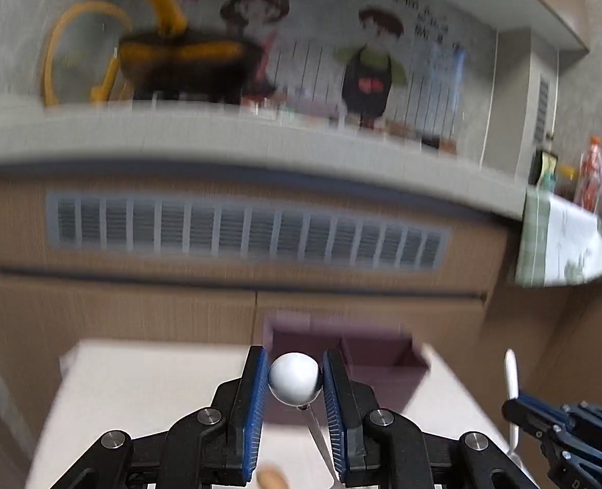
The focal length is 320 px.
**Question:** Estimate the camera's range to the spot at (193, 254). Roughly is fine. Use a full sentence.
**Answer:** The estimated depth of the spot at (193, 254) from the camera is 387mm.

**Question:** How much farther from the camera is the spot at (483, 39) than the spot at (385, 211)? Roughly is fine. Use a full sentence.
**Answer:** The spot at (483, 39) sits deeper in the scene than the spot at (385, 211), by 476mm.

**Question:** does the spot at (510, 347) exceed 500mm in distance from the camera
Yes or no?
**Answer:** yes

**Question:** Please estimate how far the spot at (385, 211) lies from the spot at (483, 39). Roughly is fine. Use a full sentence.
**Answer:** From the spot at (385, 211) to the spot at (483, 39) it is 1096mm.

**Question:** Can you tell how far the spot at (176, 370) is from the camera? Roughly is fine. Use a full sentence.
**Answer:** The spot at (176, 370) has a depth from the camera of 382mm.

**Question:** What is the depth value of the spot at (467, 47)? Roughly is fine. Use a full sentence.
**Answer:** The z-distance from the camera to the spot at (467, 47) is 910mm.

